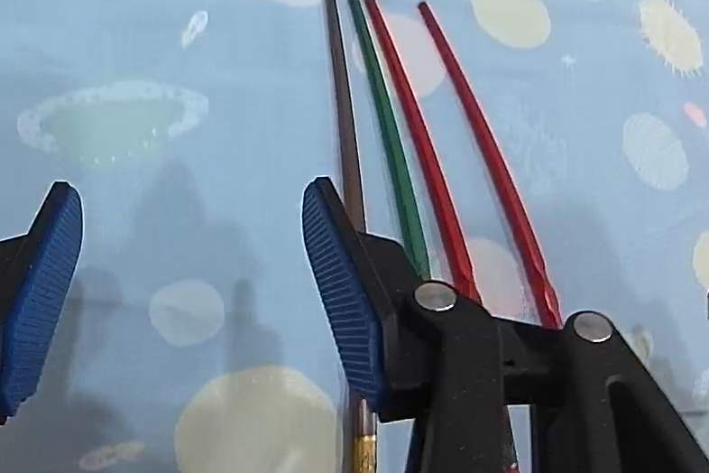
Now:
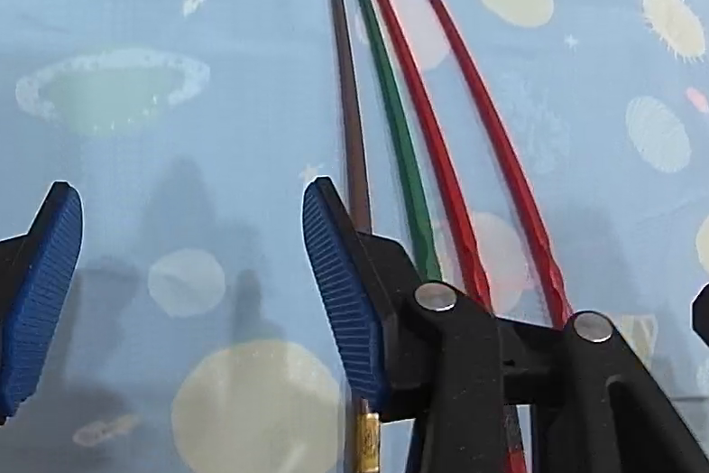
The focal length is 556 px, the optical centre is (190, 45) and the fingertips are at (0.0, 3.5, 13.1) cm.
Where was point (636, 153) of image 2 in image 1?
[633, 171]
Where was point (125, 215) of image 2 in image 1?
[127, 245]
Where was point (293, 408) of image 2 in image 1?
[292, 432]
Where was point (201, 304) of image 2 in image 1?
[200, 333]
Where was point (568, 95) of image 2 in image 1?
[565, 115]
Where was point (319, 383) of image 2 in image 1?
[317, 407]
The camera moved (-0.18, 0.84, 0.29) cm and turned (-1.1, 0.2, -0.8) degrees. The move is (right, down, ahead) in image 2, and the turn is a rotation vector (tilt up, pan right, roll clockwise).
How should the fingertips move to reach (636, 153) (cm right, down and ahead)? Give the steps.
Match in image 1: (633, 171)
Lens distortion: too large to triangulate
Depth ≈ 19.8 cm
Right of the camera ≈ 21.3 cm
Down from the camera ≈ 5.1 cm
From the fingertips = (right, down, depth) - fingertips = (21.3, 5.1, 19.8) - (0.0, 3.5, 13.1) = (21.3, 1.6, 6.7) cm
Would closing now pinch that exact spot? no
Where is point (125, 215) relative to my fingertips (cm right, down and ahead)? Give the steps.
Match in image 1: (127, 245)
Lens distortion: too large to triangulate
Depth ≈ 18.1 cm
Right of the camera ≈ -2.2 cm
Down from the camera ≈ 5.7 cm
From the fingertips = (right, down, depth) - fingertips = (-2.2, 5.7, 18.1) - (0.0, 3.5, 13.1) = (-2.2, 2.2, 5.0) cm
Would closing now pinch that exact spot? no
